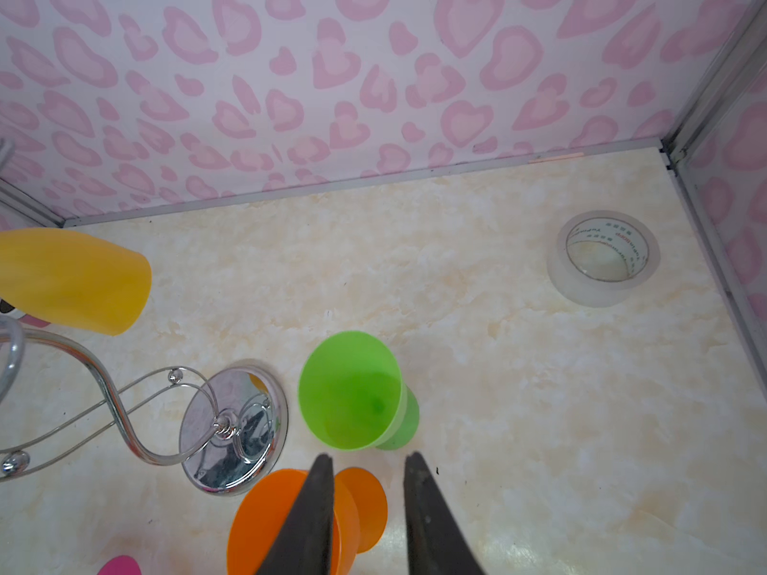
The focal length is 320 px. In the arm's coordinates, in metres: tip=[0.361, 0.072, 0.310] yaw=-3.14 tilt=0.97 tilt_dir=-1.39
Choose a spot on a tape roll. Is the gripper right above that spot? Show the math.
Tape roll: pixel (602, 258)
Spot straight below the gripper: (430, 467)
Offset right in the picture ≈ 0.234 m
Offset up in the picture ≈ 0.216 m
Picture right, in the arm's axes = (cos(yaw), sin(yaw)) = (cos(-3.14), sin(-3.14)) = (-1.000, -0.002)
Picture up, in the arm's axes = (-sin(yaw), cos(yaw)) = (0.002, -1.000)
Move = offset right × picture right + offset up × picture up = 0.234 × (-1.000, -0.002) + 0.216 × (0.002, -1.000) = (-0.234, -0.216) m
Target = tip + move = (0.361, 0.072) + (-0.234, -0.216) = (0.127, -0.144) m
Distance to move = √((-0.234)² + (-0.216)²) = 0.318 m
Lined up (within 0.02 m)? 0.318 ≥ 0.02, so no
